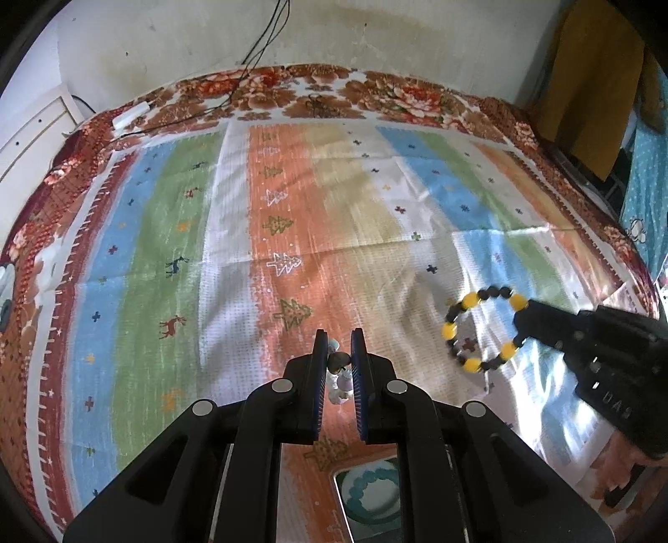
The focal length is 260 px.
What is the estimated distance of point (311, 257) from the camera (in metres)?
0.321

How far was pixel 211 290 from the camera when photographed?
0.271 m

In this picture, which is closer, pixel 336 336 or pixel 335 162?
pixel 336 336

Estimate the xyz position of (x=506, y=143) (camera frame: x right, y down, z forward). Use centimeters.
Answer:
(66.1, -51.9, 75.2)

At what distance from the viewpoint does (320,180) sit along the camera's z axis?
412 mm

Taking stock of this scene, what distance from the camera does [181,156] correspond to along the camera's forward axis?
0.426m

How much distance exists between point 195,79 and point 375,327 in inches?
38.10

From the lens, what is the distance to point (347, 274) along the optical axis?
1.022 ft

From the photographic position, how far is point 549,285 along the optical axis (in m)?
0.350

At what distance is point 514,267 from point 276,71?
0.897 m

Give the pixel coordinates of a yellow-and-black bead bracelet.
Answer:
(484, 330)

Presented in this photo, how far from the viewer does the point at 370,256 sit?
33.0cm

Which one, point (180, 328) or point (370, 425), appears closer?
point (370, 425)

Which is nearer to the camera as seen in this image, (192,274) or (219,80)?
(192,274)

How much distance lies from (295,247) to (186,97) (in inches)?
28.99

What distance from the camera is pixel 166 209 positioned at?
1.105ft

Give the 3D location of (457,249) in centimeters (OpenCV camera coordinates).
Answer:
(17.9, -4.0, 35.5)

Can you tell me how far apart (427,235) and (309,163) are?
0.248 meters

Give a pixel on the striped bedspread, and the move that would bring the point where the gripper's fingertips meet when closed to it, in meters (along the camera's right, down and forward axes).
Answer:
[234,234], offset (-0.141, -0.091, 0.195)
